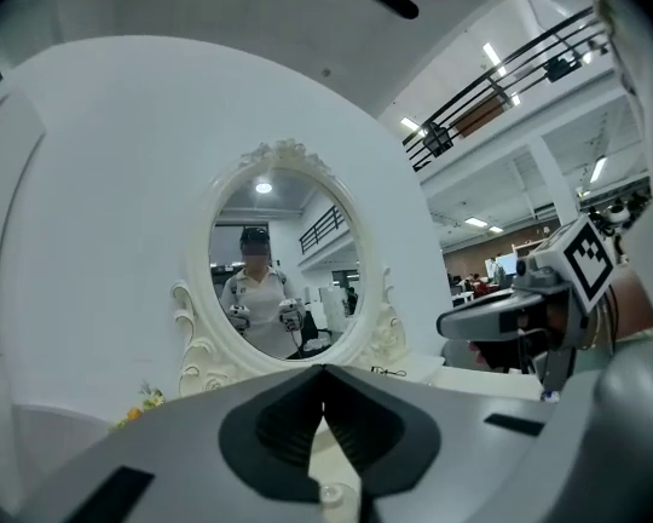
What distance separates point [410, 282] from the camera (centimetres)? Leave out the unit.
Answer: 66
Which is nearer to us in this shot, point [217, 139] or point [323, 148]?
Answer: point [217, 139]
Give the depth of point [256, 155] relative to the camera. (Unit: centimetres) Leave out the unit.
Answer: 46
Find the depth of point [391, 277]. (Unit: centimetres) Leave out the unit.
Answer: 60
